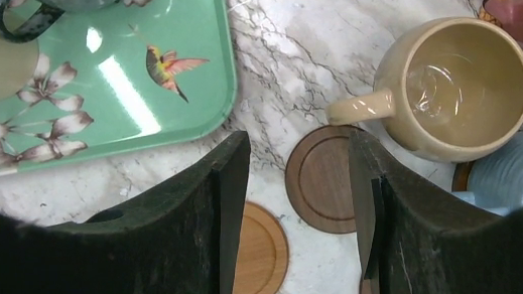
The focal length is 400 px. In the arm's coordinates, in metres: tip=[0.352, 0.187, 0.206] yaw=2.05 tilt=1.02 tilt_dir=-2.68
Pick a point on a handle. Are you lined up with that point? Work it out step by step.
Handle: at (377, 105)
Where the gripper would land if lowered vertically: (299, 142)
Offset right in the picture ≈ 0.051 m
Offset up in the picture ≈ 0.022 m
Picture right, in the arm's axes = (cos(yaw), sin(yaw)) = (cos(2.05), sin(2.05)) = (-0.461, 0.887)
Picture up, in the arm's axes = (-sin(yaw), cos(yaw)) = (-0.887, -0.461)
Move = offset right * picture right + offset up * picture up = 0.051 * (-0.461, 0.887) + 0.022 * (-0.887, -0.461) = (-0.043, 0.035) m
New position = tip + move = (0.352, 0.187) + (-0.043, 0.035) = (0.309, 0.222) m
Distance to move = sqrt((-0.043)^2 + 0.035^2) = 0.055 m
Lined up (within 0.02 m)? 0.055 >= 0.02, so no
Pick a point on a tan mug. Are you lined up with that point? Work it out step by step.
Tan mug: at (450, 97)
Where the gripper would land if lowered vertically: (299, 142)
Offset right in the picture ≈ 0.124 m
Offset up in the picture ≈ 0.036 m
Picture right, in the arm's axes = (cos(yaw), sin(yaw)) = (cos(2.05), sin(2.05)) = (-0.461, 0.887)
Picture up, in the arm's axes = (-sin(yaw), cos(yaw)) = (-0.887, -0.461)
Move = offset right * picture right + offset up * picture up = 0.124 * (-0.461, 0.887) + 0.036 * (-0.887, -0.461) = (-0.089, 0.093) m
New position = tip + move = (0.352, 0.187) + (-0.089, 0.093) = (0.263, 0.280) m
Distance to move = sqrt((-0.089)^2 + 0.093^2) = 0.129 m
Lined up (within 0.02 m)? 0.129 >= 0.02, so no
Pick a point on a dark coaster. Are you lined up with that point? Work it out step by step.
Dark coaster: at (318, 185)
Where the gripper would land if lowered vertically: (299, 142)
Offset right in the picture ≈ 0.016 m
Offset up in the picture ≈ -0.036 m
Picture right, in the arm's axes = (cos(yaw), sin(yaw)) = (cos(2.05), sin(2.05)) = (-0.461, 0.887)
Picture up, in the arm's axes = (-sin(yaw), cos(yaw)) = (-0.887, -0.461)
Move = offset right * picture right + offset up * picture up = 0.016 * (-0.461, 0.887) + (-0.036) * (-0.887, -0.461) = (0.025, 0.031) m
New position = tip + move = (0.352, 0.187) + (0.025, 0.031) = (0.377, 0.218) m
Distance to move = sqrt(0.025^2 + 0.031^2) = 0.040 m
Lined up (within 0.02 m)? 0.040 >= 0.02, so no
